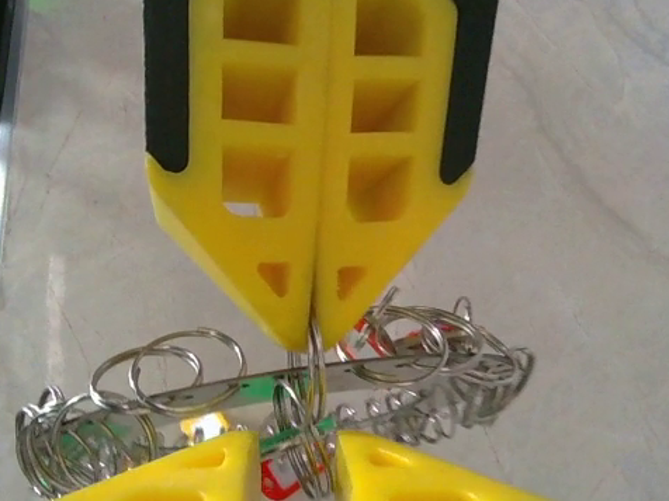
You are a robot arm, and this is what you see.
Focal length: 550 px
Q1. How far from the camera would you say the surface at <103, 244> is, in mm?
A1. roughly 316 millimetres

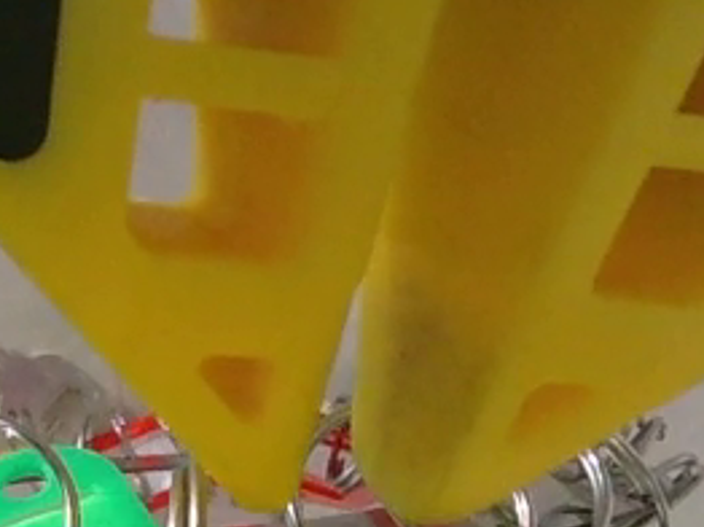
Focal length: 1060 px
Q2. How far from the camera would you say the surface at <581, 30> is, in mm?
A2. roughly 68 millimetres

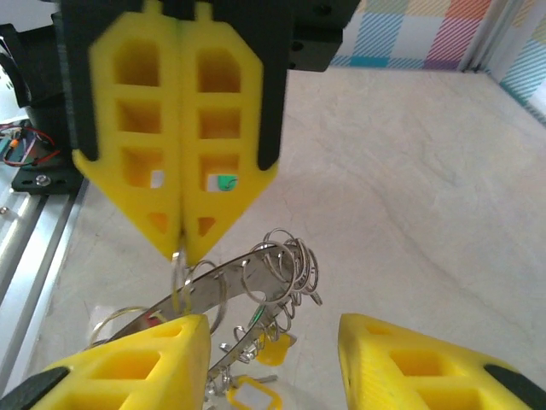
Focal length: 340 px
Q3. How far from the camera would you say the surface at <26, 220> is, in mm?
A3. roughly 350 millimetres

